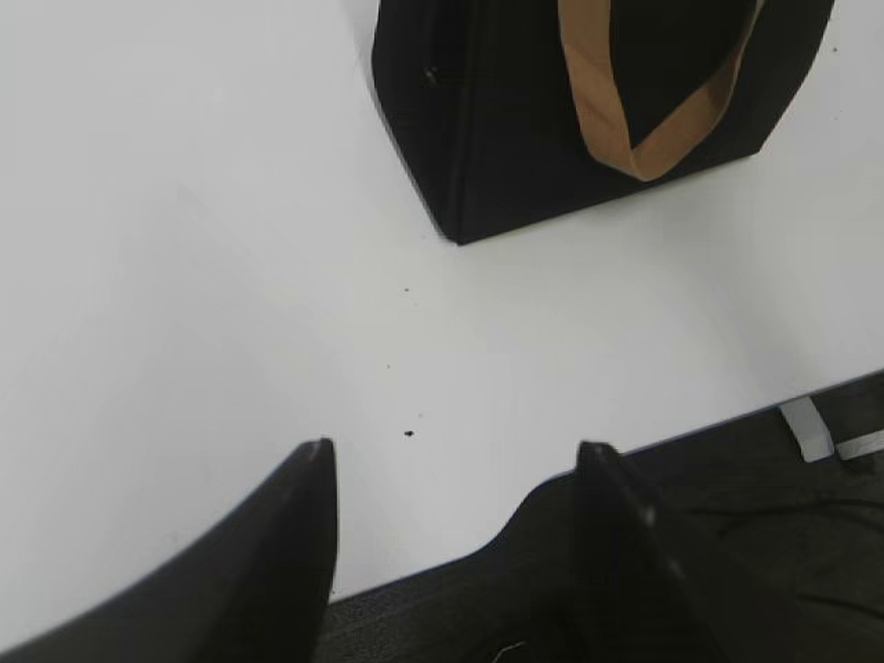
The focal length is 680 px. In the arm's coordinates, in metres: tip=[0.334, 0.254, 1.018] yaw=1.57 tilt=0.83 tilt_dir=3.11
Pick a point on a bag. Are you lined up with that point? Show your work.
Bag: at (532, 111)
Going straight down, the gripper lands at: (420, 633)
Offset right in the image ≈ 0.049 m
Offset up in the image ≈ 0.238 m
Image right, in the arm's axes = (cos(yaw), sin(yaw)) = (cos(1.57), sin(1.57)) = (0.001, 1.000)
Image up, in the arm's axes = (-sin(yaw), cos(yaw)) = (-1.000, 0.001)
Move = offset right × image right + offset up × image up = 0.049 × (0.001, 1.000) + 0.238 × (-1.000, 0.001) = (-0.238, 0.049) m
New position = tip + move = (0.334, 0.254) + (-0.238, 0.049) = (0.096, 0.303) m
Distance to move = √((-0.238)² + 0.049²) = 0.243 m
Lined up (within 0.02 m)? 0.243 ≥ 0.02, so no
